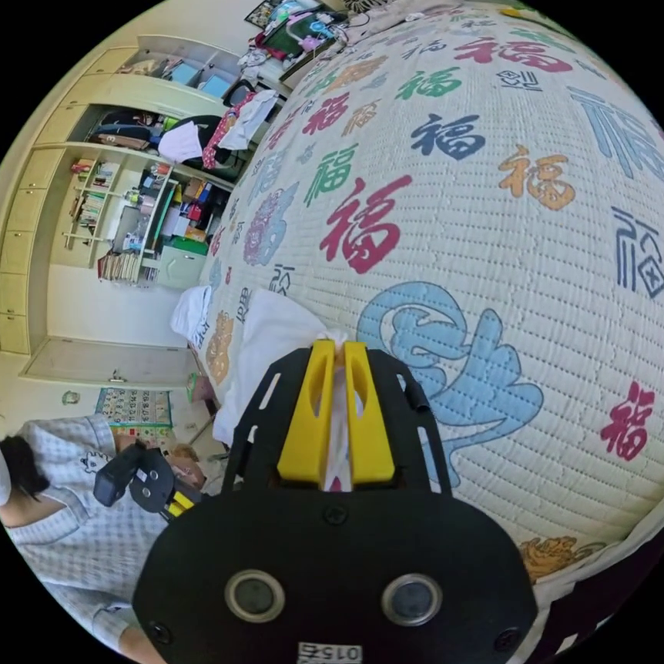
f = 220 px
Between pixel (459, 442) and pixel (332, 301), which is further from where the shot was taken? Pixel (332, 301) is farther.
Of pixel (297, 238) and pixel (477, 283), which one is farther from the camera? That would be pixel (297, 238).
What's the distance from my viewpoint to pixel (504, 198)? No need to be exact. The depth is 12 cm.
What's farther from the viewpoint: pixel (199, 218) or pixel (491, 255)? Pixel (199, 218), it's more distant.
What's the as-the-crow-flies distance from pixel (459, 442) to pixel (477, 283)? No need to be exact. Just about 12 cm.
Give the 3D distance separating pixel (504, 198) and pixel (199, 218). No need to be exact. Close to 297 cm.
